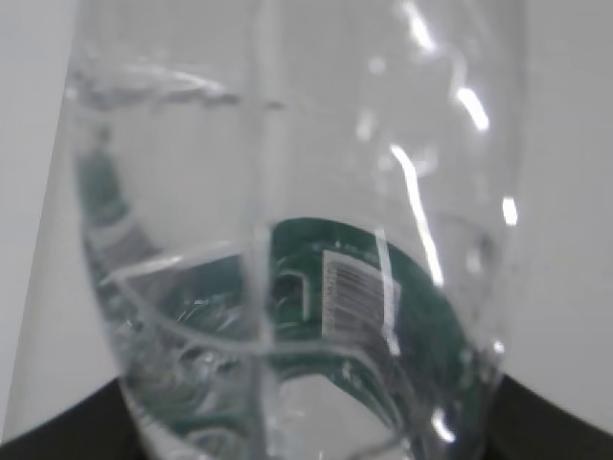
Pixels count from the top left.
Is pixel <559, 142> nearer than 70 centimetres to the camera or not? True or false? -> True.
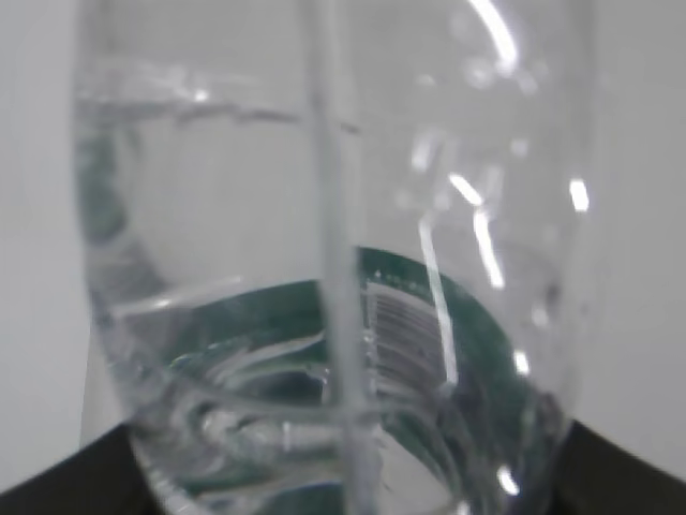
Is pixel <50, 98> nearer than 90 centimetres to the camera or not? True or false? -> True.
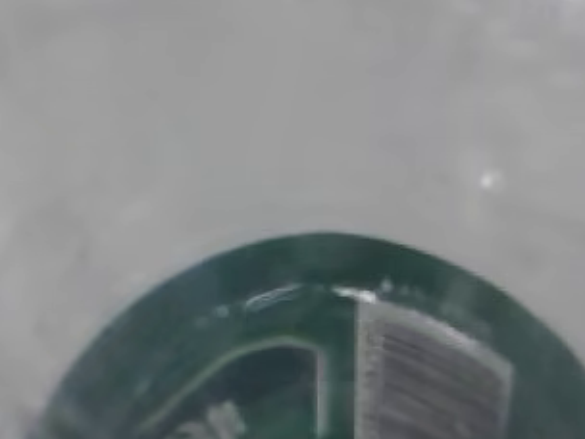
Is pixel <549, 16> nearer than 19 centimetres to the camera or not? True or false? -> False.
